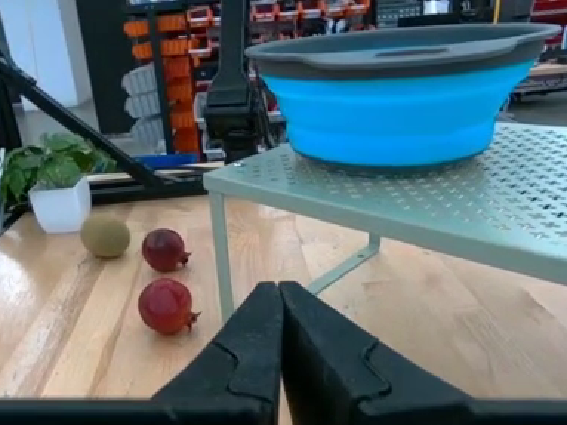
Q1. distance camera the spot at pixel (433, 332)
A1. Roughly 410 mm

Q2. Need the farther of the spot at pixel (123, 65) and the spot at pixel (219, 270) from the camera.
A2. The spot at pixel (123, 65)

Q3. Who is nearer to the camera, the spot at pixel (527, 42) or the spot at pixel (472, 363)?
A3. The spot at pixel (527, 42)

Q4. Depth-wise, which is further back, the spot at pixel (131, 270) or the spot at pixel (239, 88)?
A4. The spot at pixel (239, 88)

